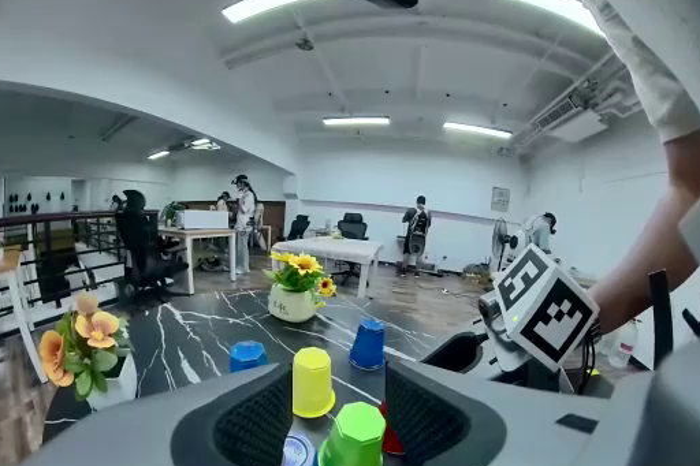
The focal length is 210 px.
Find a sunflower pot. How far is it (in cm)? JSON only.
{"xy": [293, 306], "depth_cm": 49.7}
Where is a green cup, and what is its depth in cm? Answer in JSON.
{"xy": [360, 447], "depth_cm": 15.3}
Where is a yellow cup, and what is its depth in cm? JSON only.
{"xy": [312, 366], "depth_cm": 24.7}
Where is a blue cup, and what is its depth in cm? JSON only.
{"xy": [367, 354], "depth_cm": 36.2}
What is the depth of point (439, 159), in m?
4.213
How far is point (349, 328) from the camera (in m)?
0.506
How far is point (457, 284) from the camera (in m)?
3.891
